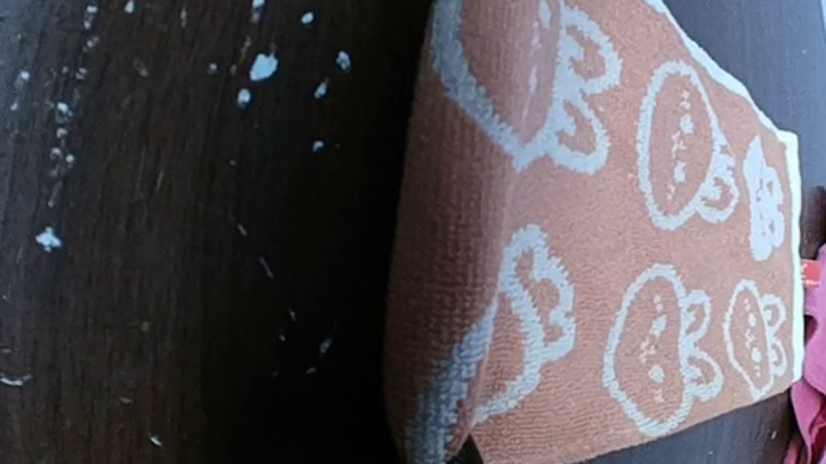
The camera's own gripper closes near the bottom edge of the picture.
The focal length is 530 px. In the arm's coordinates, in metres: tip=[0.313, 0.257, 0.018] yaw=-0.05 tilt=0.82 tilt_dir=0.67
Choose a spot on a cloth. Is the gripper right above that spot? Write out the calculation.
Cloth: at (597, 282)
Where the gripper would land: (408, 436)
Gap right in the picture ≈ 0.048 m
Gap up in the picture ≈ 0.028 m
Picture right, in the arm's axes = (cos(yaw), sin(yaw)) = (cos(-0.05), sin(-0.05)) = (0.999, -0.050)
Picture up, in the arm's axes = (-sin(yaw), cos(yaw)) = (0.050, 0.999)
Move = gap right * picture right + gap up * picture up = 0.048 * (0.999, -0.050) + 0.028 * (0.050, 0.999) = (0.049, 0.026) m
Goal = tip + move = (0.313, 0.257) + (0.049, 0.026) = (0.362, 0.283) m
Length of the move = sqrt(0.049^2 + 0.026^2) = 0.055 m
Lined up (within 0.02 m)? 0.055 >= 0.02, so no
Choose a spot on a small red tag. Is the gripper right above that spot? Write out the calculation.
Small red tag: at (814, 271)
Where the gripper would land: (408, 436)
Gap right in the picture ≈ 0.273 m
Gap up in the picture ≈ 0.003 m
Picture right, in the arm's axes = (cos(yaw), sin(yaw)) = (cos(-0.05), sin(-0.05)) = (0.999, -0.050)
Picture up, in the arm's axes = (-sin(yaw), cos(yaw)) = (0.050, 0.999)
Move = gap right * picture right + gap up * picture up = 0.273 * (0.999, -0.050) + 0.003 * (0.050, 0.999) = (0.273, -0.011) m
Goal = tip + move = (0.313, 0.257) + (0.273, -0.011) = (0.586, 0.246) m
Length of the move = sqrt(0.273^2 + (-0.011)^2) = 0.273 m
Lined up (within 0.02 m)? 0.273 >= 0.02, so no
